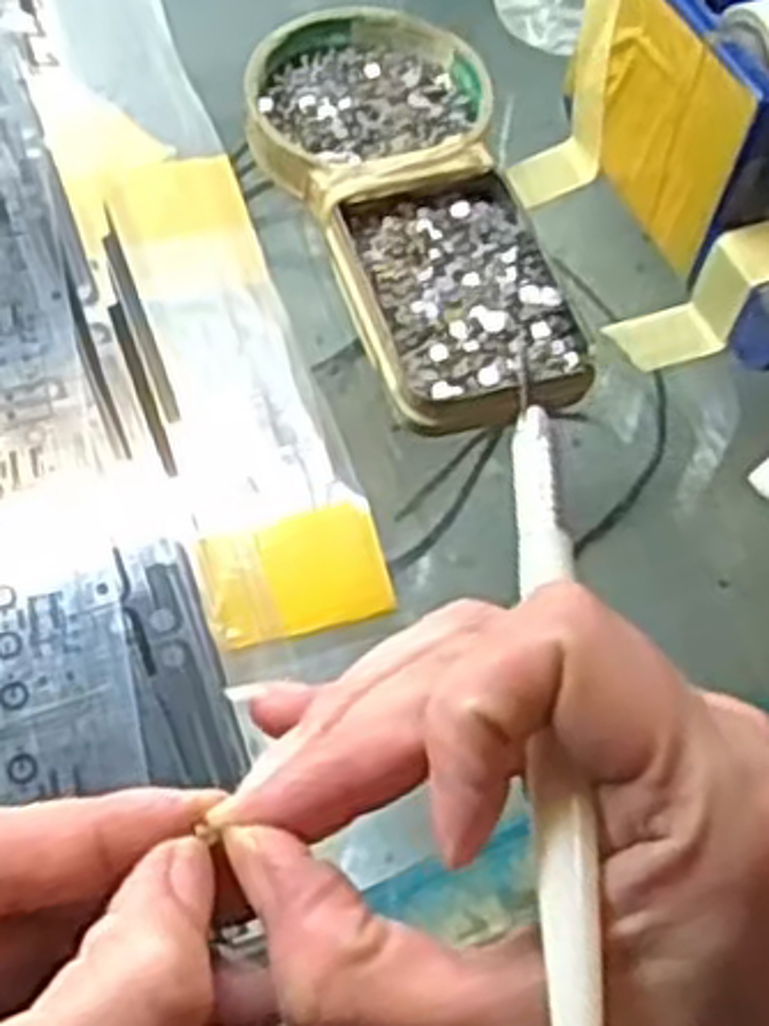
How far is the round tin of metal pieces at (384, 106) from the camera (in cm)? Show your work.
Edge pixels: (244, 104), (494, 104)
True span: about 8.7 cm
Span in pixels = 494 - 244 = 250 px
Focal length: about 1400 px
Distance = focal length * true span / span in pixels = 1400 * 8.7 / 250 = 48.7 cm
